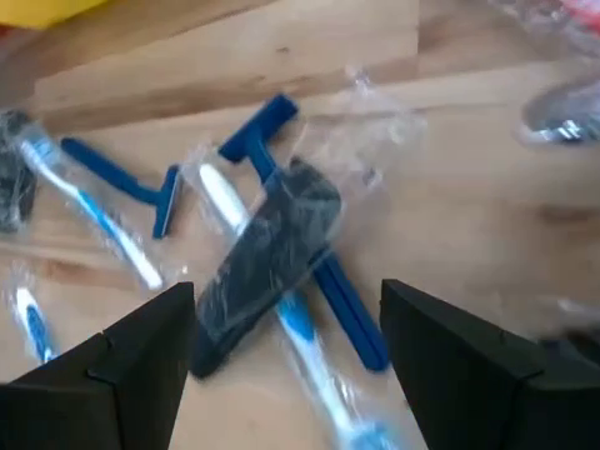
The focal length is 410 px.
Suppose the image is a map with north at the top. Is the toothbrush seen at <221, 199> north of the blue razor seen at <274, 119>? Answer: no
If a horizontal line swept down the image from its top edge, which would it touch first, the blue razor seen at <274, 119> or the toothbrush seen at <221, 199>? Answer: the blue razor
